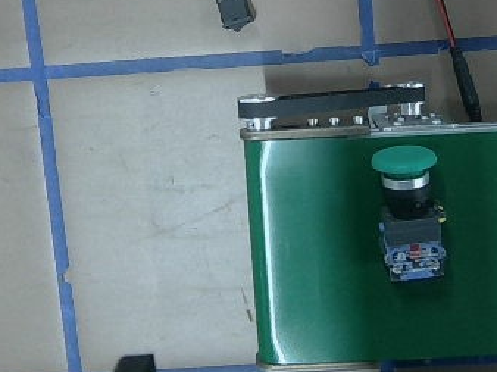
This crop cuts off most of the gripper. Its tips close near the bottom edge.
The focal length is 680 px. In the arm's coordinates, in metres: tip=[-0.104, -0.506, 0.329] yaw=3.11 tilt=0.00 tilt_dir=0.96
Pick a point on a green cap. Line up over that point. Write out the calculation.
Green cap: pixel (402, 162)
Where the gripper would land: (330, 165)
Gap right in the image ≈ 0.044 m
Gap up in the image ≈ 0.002 m
Image right, in the arm's axes = (cos(yaw), sin(yaw)) = (cos(3.11), sin(3.11)) = (-1.000, 0.032)
Image up, in the arm's axes = (-sin(yaw), cos(yaw)) = (-0.032, -1.000)
Move = gap right · image right + gap up · image up = 0.044 · (-1.000, 0.032) + 0.002 · (-0.032, -1.000) = (-0.044, -0.001) m
Goal = tip + move = (-0.104, -0.506) + (-0.044, -0.001) = (-0.148, -0.507) m
Length of the move = √((-0.044)² + (-0.001)²) = 0.044 m
Lined up already (within 0.02 m)? 0.044 ≥ 0.02, so no
